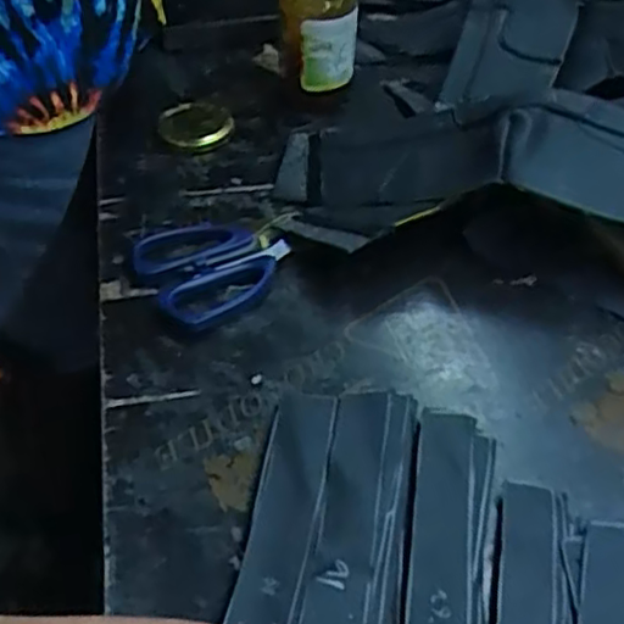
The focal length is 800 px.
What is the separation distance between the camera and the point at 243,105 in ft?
2.072

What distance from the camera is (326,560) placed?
351 millimetres

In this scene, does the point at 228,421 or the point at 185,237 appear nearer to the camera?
the point at 228,421

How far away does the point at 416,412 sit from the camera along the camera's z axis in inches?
16.27

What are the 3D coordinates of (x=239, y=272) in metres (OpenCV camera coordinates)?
(-0.045, -0.024, 0.488)

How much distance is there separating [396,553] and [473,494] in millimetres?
50

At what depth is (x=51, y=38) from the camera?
1.817 ft

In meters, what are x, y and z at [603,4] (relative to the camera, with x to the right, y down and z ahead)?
(0.266, -0.281, 0.731)

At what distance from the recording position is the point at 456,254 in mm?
493

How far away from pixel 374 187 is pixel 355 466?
0.658 ft

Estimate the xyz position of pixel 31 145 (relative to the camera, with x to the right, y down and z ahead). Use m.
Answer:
(-0.206, -0.122, 0.576)

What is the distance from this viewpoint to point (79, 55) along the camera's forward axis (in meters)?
0.562

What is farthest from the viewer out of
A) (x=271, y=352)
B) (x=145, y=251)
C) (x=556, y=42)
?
(x=556, y=42)

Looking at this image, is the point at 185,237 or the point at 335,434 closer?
the point at 335,434

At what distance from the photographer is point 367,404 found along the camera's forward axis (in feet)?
1.360

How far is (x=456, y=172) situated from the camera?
49.3 centimetres

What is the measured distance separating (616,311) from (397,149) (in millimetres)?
171

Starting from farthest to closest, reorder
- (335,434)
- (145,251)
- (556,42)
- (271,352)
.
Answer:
(556,42) → (145,251) → (271,352) → (335,434)

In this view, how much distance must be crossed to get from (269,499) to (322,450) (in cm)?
3.5

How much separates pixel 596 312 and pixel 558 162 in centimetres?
9.2

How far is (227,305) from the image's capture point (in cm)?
47.0

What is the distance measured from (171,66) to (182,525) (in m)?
0.415
